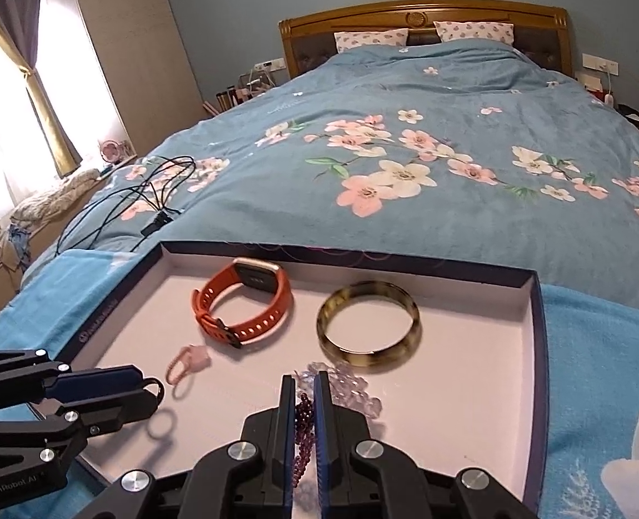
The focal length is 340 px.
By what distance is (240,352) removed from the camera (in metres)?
0.204

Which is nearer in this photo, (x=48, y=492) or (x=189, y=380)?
(x=48, y=492)

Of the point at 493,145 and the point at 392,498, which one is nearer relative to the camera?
the point at 392,498

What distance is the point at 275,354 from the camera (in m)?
0.198

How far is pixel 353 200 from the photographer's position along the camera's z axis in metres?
0.436

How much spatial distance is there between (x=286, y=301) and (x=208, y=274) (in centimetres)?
9.3

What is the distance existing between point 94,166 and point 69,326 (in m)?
2.341

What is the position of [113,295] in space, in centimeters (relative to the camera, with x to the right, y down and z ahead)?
(-16.9, 2.5, 24.3)

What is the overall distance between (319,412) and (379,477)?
31 millimetres

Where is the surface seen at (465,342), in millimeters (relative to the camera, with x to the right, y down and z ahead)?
(84, 45, 177)

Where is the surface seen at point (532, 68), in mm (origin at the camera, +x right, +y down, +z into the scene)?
(1014, -947, 1206)

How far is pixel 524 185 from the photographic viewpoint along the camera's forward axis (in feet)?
1.515

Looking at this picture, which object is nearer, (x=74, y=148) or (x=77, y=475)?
(x=77, y=475)

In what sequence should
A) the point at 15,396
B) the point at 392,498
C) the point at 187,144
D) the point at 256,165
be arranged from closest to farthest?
the point at 392,498, the point at 15,396, the point at 256,165, the point at 187,144

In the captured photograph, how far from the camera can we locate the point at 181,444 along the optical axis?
15.7 cm

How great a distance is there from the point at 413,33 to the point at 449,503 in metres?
2.098

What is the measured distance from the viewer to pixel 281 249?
23.7 cm

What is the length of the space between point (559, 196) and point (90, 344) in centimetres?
60.8

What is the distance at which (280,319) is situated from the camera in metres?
0.213

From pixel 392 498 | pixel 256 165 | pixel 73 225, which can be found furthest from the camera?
pixel 73 225

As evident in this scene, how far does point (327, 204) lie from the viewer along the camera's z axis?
0.443 m

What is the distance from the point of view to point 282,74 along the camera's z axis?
2200mm

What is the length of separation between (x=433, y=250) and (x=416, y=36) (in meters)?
1.810
